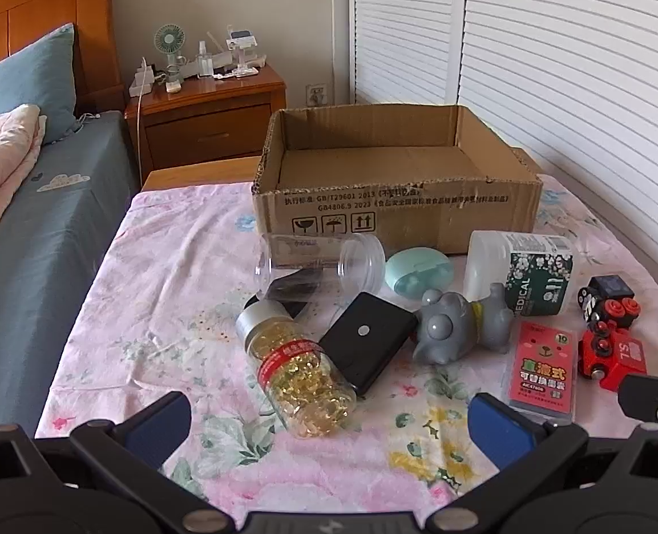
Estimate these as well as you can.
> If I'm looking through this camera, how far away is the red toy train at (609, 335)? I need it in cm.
26.6 cm
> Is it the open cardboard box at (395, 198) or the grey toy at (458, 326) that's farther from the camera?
The open cardboard box
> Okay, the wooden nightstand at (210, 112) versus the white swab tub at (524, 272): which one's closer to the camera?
The white swab tub
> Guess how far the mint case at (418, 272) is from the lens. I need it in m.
0.338 m
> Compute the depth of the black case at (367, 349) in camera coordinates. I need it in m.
0.280 m
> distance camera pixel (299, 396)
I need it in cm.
24.1 cm
